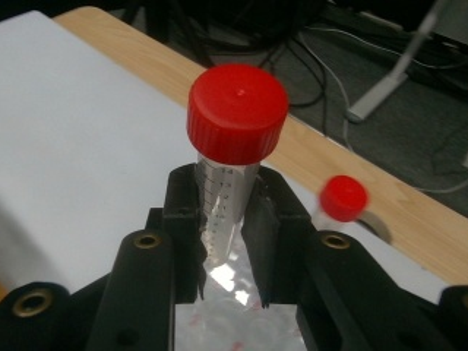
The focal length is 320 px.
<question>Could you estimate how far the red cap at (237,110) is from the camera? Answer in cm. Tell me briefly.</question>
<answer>From the lens, the red cap at (237,110) is about 5.2 cm away.</answer>
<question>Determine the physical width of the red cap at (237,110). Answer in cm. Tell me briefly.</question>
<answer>The red cap at (237,110) is approximately 1.6 cm in width.</answer>
